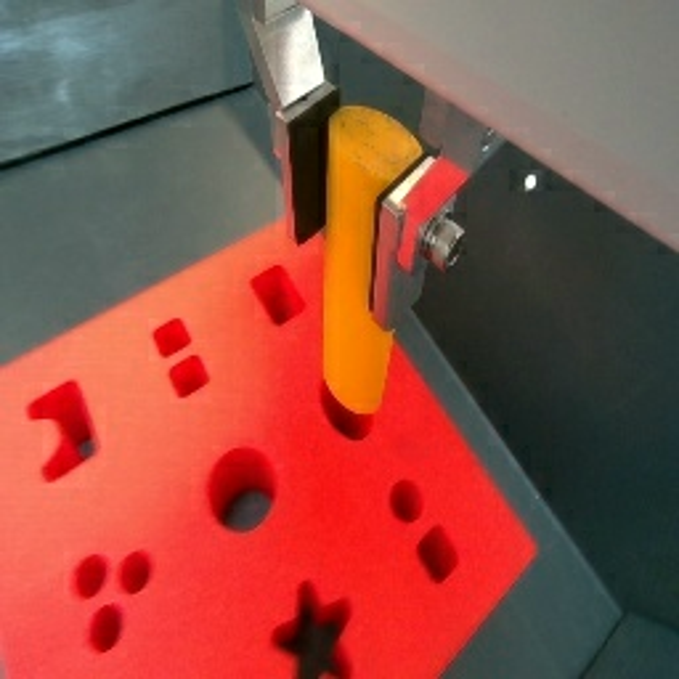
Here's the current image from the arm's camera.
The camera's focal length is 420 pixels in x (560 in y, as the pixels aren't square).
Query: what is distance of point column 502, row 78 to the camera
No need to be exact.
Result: 6 cm
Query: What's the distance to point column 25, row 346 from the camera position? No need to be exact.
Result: 30 cm
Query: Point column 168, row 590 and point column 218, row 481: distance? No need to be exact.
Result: 5 cm
